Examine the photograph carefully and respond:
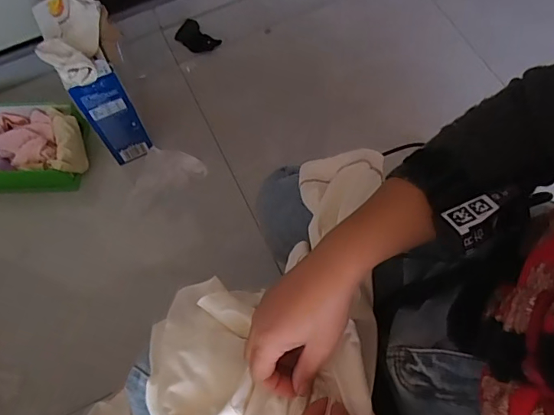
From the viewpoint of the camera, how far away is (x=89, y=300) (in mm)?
1096

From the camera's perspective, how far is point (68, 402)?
1.021 m

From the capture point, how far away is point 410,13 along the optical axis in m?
1.633

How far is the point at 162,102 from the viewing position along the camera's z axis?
4.550 ft

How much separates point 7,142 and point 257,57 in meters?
0.783

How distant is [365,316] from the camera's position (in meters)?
0.470

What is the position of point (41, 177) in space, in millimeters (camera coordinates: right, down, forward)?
(-633, -80, 1219)

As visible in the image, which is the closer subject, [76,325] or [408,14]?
[76,325]

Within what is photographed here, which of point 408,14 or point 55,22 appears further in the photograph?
point 408,14

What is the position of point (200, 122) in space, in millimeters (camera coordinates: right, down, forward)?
(-241, -266, 1427)

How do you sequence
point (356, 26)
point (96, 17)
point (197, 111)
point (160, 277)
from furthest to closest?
point (356, 26) > point (197, 111) > point (160, 277) > point (96, 17)

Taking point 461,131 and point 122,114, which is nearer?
point 461,131

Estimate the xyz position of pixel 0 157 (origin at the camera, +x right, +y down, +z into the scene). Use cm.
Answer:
(-77.0, -13.8, 126.3)

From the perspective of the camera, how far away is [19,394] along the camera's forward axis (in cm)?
102.0

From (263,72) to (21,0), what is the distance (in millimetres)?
697

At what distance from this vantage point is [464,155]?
362 mm

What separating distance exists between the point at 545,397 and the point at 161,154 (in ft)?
3.816

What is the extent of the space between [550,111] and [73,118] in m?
1.168

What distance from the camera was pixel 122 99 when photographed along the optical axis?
1088mm

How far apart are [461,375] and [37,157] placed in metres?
1.186

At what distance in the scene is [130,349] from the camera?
1111 mm

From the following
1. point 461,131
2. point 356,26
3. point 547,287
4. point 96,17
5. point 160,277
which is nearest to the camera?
point 547,287

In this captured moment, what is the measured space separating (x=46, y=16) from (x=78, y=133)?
11.31 inches
